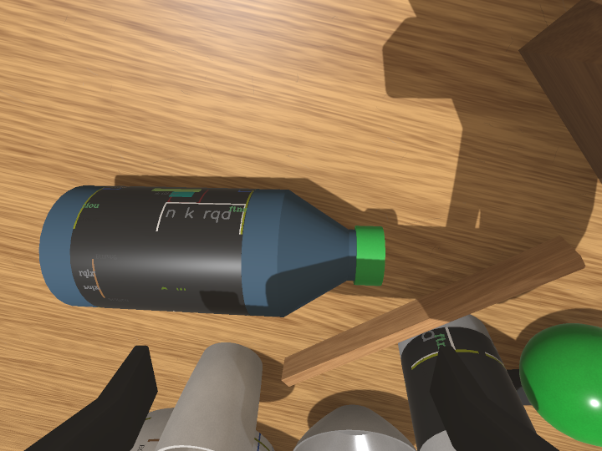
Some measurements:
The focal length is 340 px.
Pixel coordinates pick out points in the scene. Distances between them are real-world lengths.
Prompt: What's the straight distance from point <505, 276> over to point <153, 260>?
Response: roughly 188mm

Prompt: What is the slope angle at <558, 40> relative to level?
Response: roughly 90 deg

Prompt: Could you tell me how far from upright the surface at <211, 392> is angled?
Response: roughly 4 deg

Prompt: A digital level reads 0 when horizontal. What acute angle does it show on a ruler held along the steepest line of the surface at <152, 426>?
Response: roughly 74 deg

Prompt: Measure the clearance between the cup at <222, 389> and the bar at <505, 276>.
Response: roughly 18mm

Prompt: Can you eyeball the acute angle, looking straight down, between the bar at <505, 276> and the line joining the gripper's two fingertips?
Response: roughly 39 deg

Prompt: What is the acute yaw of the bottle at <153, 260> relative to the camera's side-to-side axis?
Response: roughly 1 deg

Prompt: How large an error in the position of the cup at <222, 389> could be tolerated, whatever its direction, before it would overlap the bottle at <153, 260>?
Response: roughly 75mm

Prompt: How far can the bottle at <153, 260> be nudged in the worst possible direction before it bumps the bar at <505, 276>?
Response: roughly 55mm

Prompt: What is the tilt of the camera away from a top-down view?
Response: roughly 31 deg

